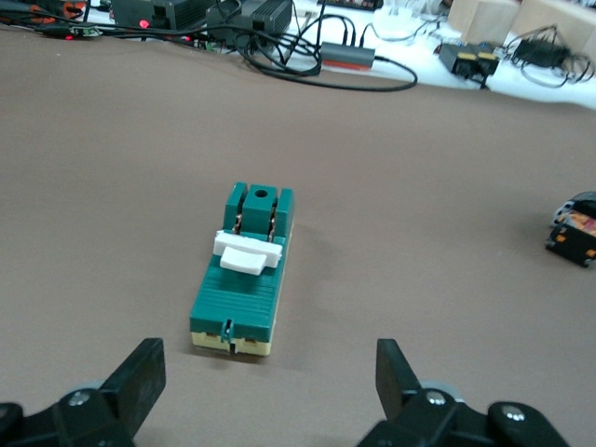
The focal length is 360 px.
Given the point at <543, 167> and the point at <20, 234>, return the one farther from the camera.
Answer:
The point at <543, 167>.
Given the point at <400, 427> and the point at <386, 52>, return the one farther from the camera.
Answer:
The point at <386, 52>.
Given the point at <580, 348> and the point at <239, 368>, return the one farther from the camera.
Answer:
The point at <580, 348>.
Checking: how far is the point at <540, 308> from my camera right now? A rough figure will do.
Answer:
25 cm.
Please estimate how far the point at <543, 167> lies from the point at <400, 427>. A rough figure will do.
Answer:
43 cm.
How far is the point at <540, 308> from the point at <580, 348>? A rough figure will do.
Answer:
3 cm.
